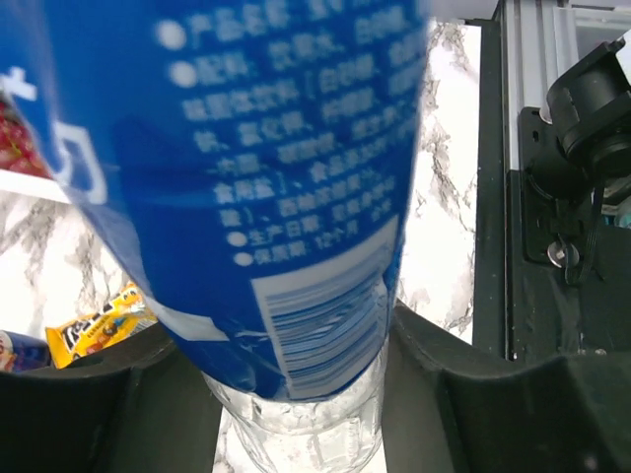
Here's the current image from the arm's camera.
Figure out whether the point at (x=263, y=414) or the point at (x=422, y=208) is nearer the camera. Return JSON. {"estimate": "point at (x=263, y=414)"}
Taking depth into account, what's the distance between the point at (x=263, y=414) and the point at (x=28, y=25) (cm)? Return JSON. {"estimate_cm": 8.3}
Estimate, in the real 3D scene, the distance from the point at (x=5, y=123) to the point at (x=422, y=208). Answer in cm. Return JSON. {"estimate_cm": 42.3}
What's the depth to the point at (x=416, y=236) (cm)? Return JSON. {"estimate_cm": 40.3}
